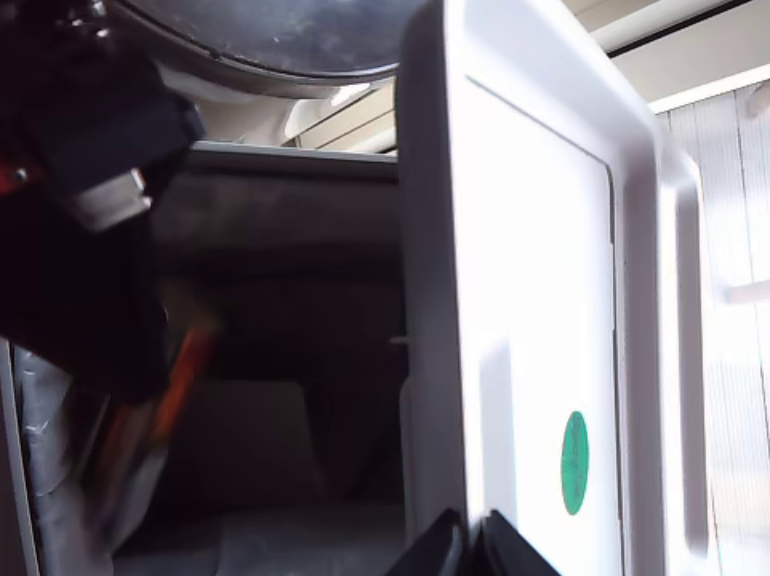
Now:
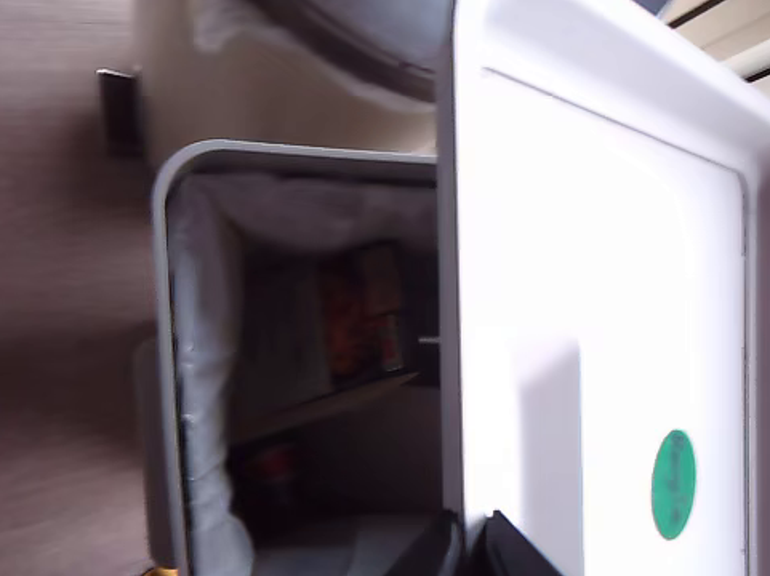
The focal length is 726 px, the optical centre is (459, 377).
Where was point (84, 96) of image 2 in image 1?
out of view
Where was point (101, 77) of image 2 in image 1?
out of view
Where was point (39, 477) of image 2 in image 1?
out of view
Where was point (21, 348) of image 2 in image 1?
out of view
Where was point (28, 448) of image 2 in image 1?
out of view
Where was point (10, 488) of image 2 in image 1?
out of view
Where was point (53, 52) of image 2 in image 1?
out of view
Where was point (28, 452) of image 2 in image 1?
out of view
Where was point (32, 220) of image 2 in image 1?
out of view
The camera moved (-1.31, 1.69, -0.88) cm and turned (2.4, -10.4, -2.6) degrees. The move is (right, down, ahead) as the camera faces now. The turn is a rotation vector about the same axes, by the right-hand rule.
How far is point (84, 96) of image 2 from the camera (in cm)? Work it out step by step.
In image 1: out of view, so can't triangulate
Depth ≈ 84.3 cm
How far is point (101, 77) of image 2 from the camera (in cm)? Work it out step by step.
In image 1: out of view, so can't triangulate
Depth ≈ 84.5 cm
